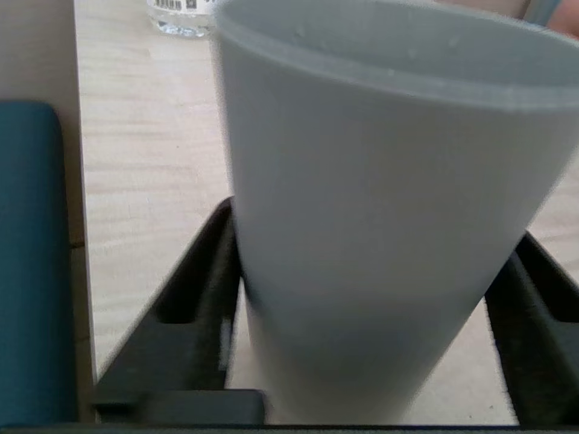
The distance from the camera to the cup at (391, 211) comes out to 6.0 cm.
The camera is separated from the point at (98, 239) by 17.7 cm.
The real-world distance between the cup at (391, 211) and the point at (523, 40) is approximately 6.1 cm.
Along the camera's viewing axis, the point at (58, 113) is 94.0 cm out.
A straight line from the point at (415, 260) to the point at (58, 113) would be 106.0 cm long.
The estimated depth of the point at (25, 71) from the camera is 87.2 cm.
